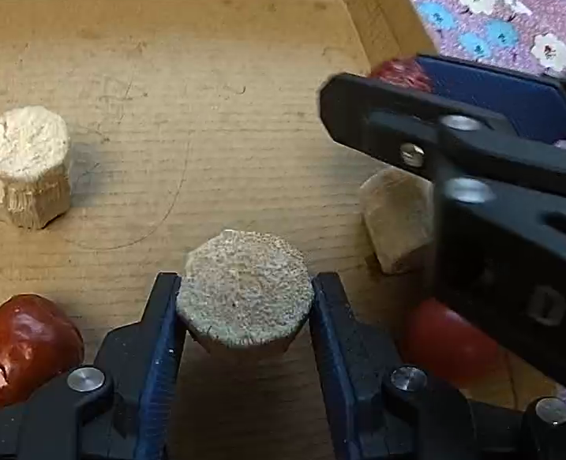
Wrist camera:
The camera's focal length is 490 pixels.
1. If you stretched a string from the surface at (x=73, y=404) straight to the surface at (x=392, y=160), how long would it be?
~80 mm.
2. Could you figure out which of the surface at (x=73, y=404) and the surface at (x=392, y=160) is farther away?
The surface at (x=392, y=160).
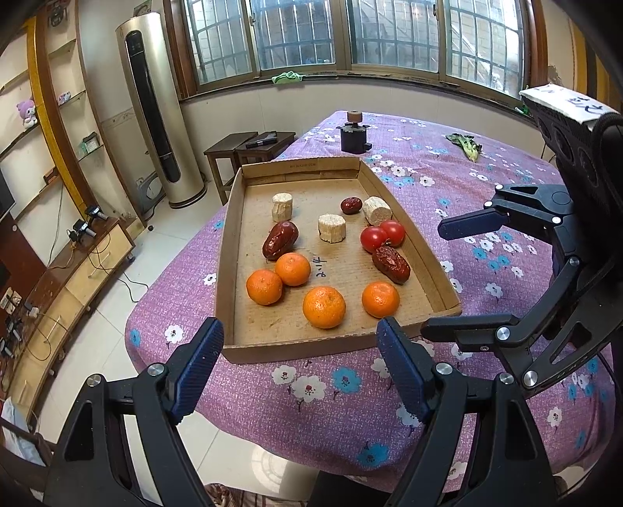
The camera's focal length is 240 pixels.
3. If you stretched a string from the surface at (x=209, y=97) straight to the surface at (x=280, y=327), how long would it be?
~1966 mm.
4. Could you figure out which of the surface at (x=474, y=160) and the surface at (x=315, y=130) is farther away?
The surface at (x=315, y=130).
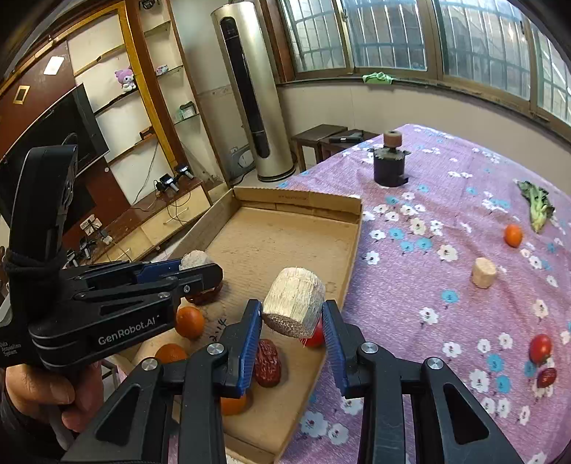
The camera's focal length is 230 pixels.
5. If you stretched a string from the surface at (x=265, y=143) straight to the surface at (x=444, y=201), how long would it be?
~1779 mm.
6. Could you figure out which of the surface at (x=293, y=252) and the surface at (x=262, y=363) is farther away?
The surface at (x=293, y=252).
